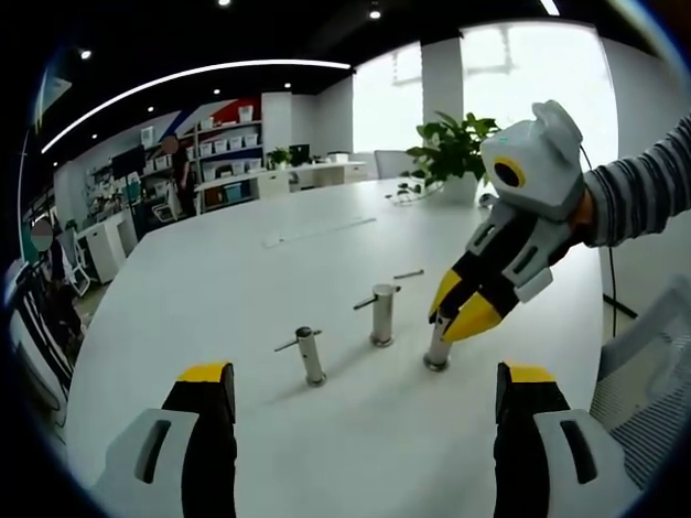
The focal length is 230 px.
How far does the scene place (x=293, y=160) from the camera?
3.495 meters

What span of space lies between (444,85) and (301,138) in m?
3.870

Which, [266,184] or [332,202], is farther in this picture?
[266,184]

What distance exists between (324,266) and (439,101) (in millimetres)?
3020

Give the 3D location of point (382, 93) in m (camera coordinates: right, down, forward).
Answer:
(0.608, -2.914, 3.305)

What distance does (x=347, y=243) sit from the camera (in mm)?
477

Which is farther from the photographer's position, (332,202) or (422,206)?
(332,202)

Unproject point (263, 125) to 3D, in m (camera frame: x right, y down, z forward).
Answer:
(-1.897, -3.049, 4.472)

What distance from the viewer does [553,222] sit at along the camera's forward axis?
11.6 centimetres

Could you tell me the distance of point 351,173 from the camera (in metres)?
3.257

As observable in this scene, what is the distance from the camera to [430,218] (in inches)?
24.18

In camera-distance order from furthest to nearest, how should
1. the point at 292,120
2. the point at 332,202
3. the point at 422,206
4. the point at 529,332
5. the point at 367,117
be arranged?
the point at 292,120
the point at 367,117
the point at 332,202
the point at 422,206
the point at 529,332

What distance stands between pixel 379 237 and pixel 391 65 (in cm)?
411.3

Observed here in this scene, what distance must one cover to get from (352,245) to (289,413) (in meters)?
0.350

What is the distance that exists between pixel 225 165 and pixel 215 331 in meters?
5.292

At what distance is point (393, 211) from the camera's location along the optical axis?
27.21 inches

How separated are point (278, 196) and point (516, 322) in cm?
101.8

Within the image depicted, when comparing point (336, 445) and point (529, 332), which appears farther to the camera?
point (529, 332)

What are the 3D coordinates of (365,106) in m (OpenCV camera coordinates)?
(0.339, -2.944, 3.798)

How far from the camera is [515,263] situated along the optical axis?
0.135 meters

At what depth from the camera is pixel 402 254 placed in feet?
1.373

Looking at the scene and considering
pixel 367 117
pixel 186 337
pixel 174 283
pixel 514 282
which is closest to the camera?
pixel 514 282

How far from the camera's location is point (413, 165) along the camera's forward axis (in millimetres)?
1710
